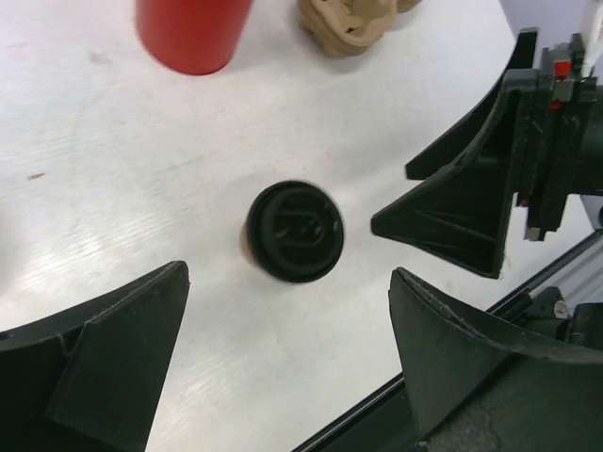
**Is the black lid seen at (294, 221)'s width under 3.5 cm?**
no

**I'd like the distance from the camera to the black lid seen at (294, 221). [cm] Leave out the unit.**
30.3

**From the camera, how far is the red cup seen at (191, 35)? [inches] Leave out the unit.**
13.0

